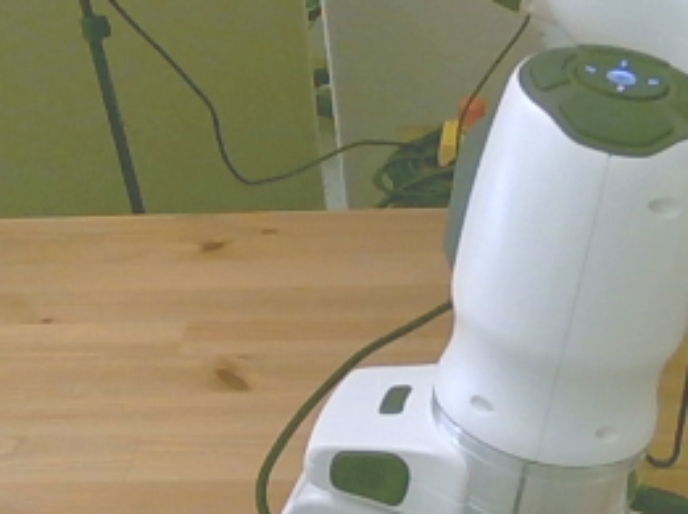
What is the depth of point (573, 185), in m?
0.33
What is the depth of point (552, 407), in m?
0.36
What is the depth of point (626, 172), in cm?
32.2
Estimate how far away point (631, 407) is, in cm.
36.5
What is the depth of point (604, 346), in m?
0.34
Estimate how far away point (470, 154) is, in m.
0.41
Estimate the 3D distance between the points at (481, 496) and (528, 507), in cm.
1.8
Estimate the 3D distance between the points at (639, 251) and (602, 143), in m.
0.04
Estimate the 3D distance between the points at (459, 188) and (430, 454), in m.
0.10
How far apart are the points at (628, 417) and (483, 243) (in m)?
0.08
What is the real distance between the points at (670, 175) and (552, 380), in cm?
8.1
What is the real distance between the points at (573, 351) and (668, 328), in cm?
3.4
